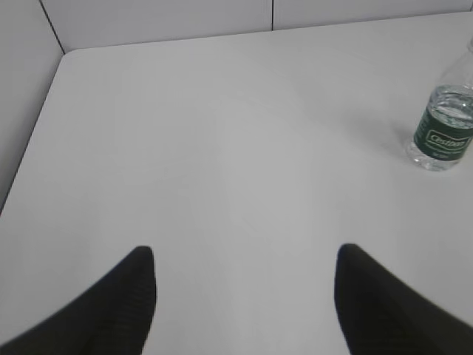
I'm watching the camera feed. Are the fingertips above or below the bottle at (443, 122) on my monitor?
below

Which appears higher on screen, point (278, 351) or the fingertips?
the fingertips

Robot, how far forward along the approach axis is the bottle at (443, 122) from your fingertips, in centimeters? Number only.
29.5

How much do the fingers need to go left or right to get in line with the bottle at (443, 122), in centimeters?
22.3 right

